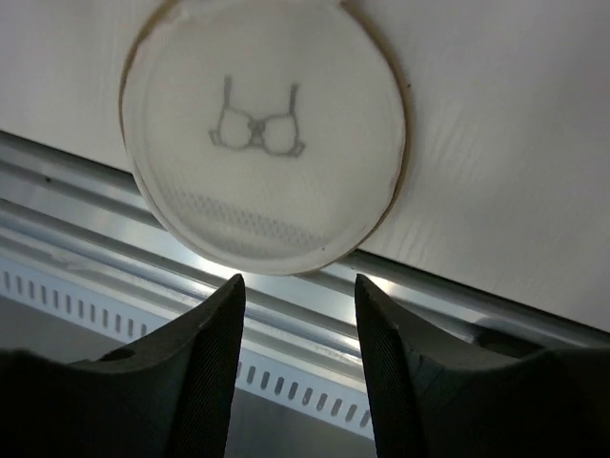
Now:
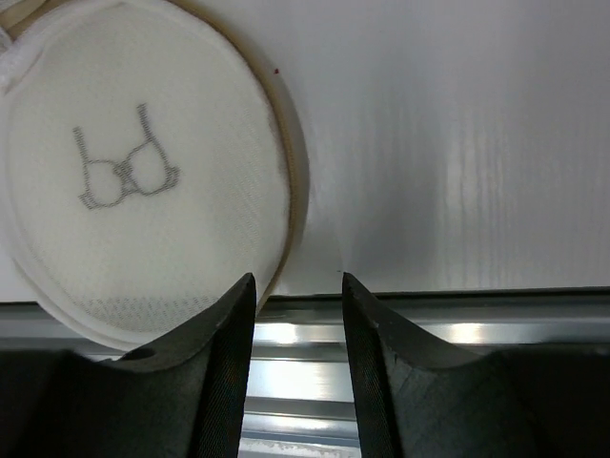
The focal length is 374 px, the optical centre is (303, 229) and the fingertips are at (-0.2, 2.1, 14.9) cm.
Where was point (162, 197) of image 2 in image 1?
[282, 160]
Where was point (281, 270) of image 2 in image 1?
[367, 238]
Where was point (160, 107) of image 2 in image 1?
[311, 94]
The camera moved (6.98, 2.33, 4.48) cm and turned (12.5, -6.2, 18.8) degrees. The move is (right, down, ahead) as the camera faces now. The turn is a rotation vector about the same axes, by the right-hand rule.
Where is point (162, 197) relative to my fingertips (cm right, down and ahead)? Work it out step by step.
Same point in image 1: (282, 160)
Lens distortion: small
Corrected for the turn = (282, 160) rotated by (-12.5, 6.2, -18.8) degrees = (314, 245)
Disparity in x = 314 - 162 = 152 px
Pixels from centre = 314 - 303 = 11 px
Depth = (focal length × move right - pixels from centre × move ahead) / disparity = (374 × 6.98 - 11 × 4.48) / 152 = (2610.52 - 49.28) / 152 = 2561.24 / 152 = 16.9 cm
Right of the camera = (x - centre x) × depth / focal length = (162 - 303) × 16.9 / 374 = -6.4 cm
Down from the camera = (y - centre y) × depth / focal length = (197 - 229) × 16.9 / 374 = -1.4 cm
Offset = (right, down, depth) - fingertips = (-6.4, -1.4, 16.9) - (-0.2, 2.1, 14.9) = (-6.2, -3.5, 2.0) cm
If I closed now, would that point be between the fingertips? no
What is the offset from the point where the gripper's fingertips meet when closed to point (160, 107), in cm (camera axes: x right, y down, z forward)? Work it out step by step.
Same point in image 1: (311, 94)
Lens distortion: small
Corrected for the turn = (311, 94) rotated by (-12.5, 6.2, -18.8) degrees = (321, 177)
Disparity in x = 321 - 160 = 161 px
Pixels from centre = 321 - 303 = 18 px
Depth = (focal length × move right - pixels from centre × move ahead) / disparity = (374 × 6.98 - 18 × 4.48) / 161 = (2610.52 - 80.64) / 161 = 2529.88 / 161 = 15.7 cm
Right of the camera = (x - centre x) × depth / focal length = (160 - 303) × 15.7 / 374 = -6.0 cm
Down from the camera = (y - centre y) × depth / focal length = (107 - 229) × 15.7 / 374 = -5.1 cm
Offset = (right, down, depth) - fingertips = (-6.0, -5.1, 15.7) - (-0.2, 2.1, 14.9) = (-5.8, -7.2, 0.8) cm
If I closed now, would that point be between the fingertips? no
